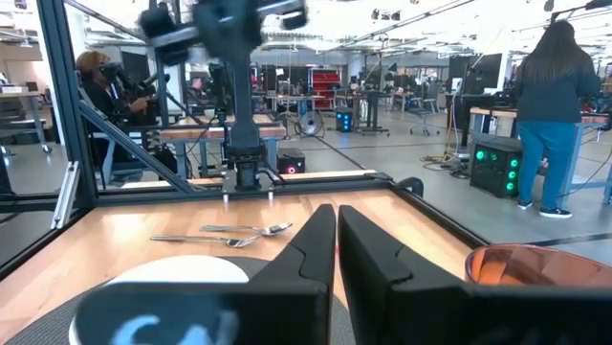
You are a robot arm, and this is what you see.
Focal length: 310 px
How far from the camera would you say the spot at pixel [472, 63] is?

366 cm.

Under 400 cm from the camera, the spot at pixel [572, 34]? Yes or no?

Yes.

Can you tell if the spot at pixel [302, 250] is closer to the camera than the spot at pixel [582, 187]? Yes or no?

Yes.

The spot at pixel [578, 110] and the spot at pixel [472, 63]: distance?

154 cm.

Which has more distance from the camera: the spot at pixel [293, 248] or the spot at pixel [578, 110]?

The spot at pixel [578, 110].

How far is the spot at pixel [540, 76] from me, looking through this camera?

244 cm.

